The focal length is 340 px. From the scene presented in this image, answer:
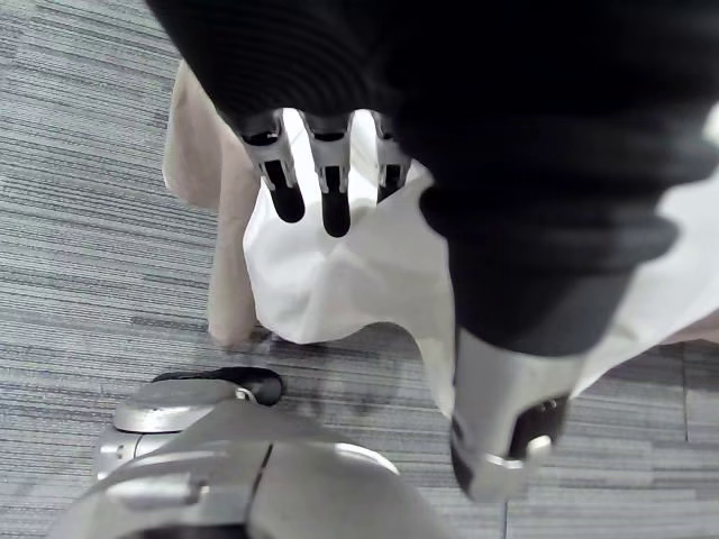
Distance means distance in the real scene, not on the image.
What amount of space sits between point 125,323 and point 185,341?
92mm

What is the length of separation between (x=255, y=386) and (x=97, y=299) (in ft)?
0.911

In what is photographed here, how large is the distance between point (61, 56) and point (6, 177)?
222mm

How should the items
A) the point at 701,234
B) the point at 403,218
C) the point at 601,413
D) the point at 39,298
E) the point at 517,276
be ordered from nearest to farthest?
1. the point at 517,276
2. the point at 701,234
3. the point at 403,218
4. the point at 39,298
5. the point at 601,413

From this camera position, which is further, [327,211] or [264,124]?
[327,211]

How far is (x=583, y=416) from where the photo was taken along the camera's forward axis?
75.3 cm

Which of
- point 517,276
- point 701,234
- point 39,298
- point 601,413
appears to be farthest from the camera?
point 601,413

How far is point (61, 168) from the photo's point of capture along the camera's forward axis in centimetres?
52.7

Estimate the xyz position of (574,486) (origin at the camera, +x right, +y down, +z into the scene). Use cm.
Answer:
(43.4, 43.9, 71.9)

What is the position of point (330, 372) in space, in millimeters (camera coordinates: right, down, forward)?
(-70, 166, 610)

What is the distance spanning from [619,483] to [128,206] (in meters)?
1.126

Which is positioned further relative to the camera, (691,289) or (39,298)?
(39,298)

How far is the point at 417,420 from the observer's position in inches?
25.32

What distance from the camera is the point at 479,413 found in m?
0.083

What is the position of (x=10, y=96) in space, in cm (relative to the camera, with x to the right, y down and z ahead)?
(-56.3, -28.8, 51.6)

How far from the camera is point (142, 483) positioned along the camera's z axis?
0.577ft

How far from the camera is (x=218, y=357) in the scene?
56.5cm

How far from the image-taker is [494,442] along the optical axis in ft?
0.282

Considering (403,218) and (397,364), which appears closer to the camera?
(403,218)

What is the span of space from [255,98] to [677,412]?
116.5cm

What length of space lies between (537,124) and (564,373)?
0.050 m

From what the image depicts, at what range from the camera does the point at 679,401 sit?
85.0cm

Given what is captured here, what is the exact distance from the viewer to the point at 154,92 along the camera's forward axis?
0.585 meters
